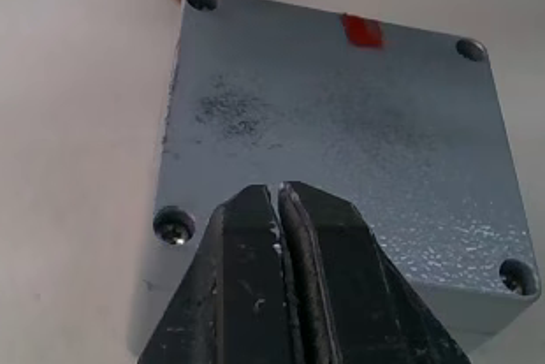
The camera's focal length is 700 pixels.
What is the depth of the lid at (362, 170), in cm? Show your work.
Actual size ≈ 7.6 cm
Endpoints: (160, 148), (519, 187)
Size in pixels = √((519 - 160)² + (187 - 148)²) = 361 px
Distance = focal length × actual size / size in pixels = 700 × 7.6 / 361 = 14.7 cm
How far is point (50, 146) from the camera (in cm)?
18.3
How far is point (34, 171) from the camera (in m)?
0.177
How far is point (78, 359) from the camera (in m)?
0.151
